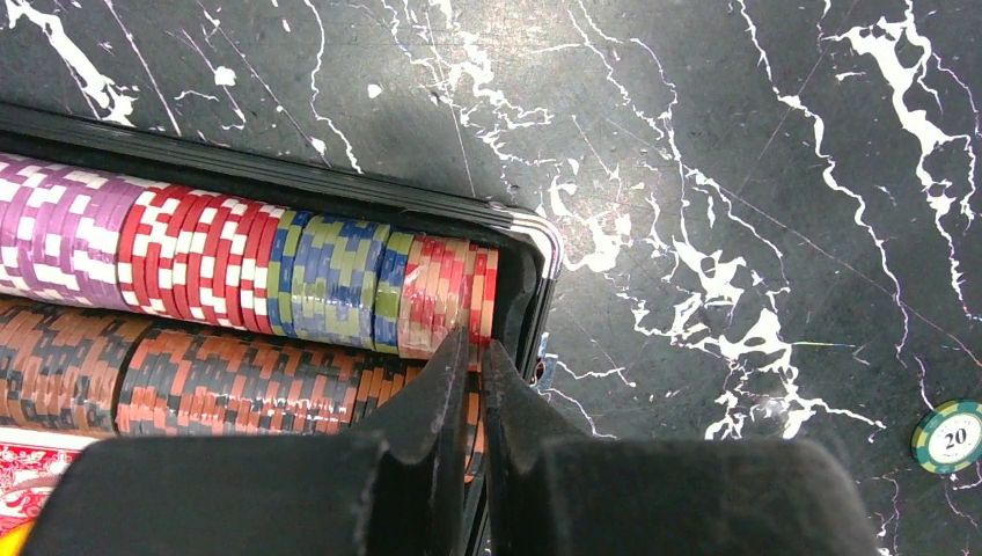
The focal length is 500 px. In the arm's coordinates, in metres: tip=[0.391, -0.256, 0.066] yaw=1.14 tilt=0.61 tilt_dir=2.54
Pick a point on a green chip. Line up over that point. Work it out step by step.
Green chip: at (946, 443)
Where the gripper would land: (460, 295)
Gap right in the picture ≈ 0.234 m
Gap up in the picture ≈ -0.082 m
Picture right, in the arm's axes = (cos(yaw), sin(yaw)) = (cos(1.14), sin(1.14)) = (0.418, 0.909)
Picture up, in the arm's axes = (-sin(yaw), cos(yaw)) = (-0.909, 0.418)
Move = gap right * picture right + gap up * picture up = 0.234 * (0.418, 0.909) + (-0.082) * (-0.909, 0.418) = (0.172, 0.178) m
Target = tip + move = (0.391, -0.256) + (0.172, 0.178) = (0.563, -0.078) m
Length of the move = sqrt(0.172^2 + 0.178^2) = 0.248 m
Lined up before moving (within 0.02 m)? 0.248 >= 0.02, so no
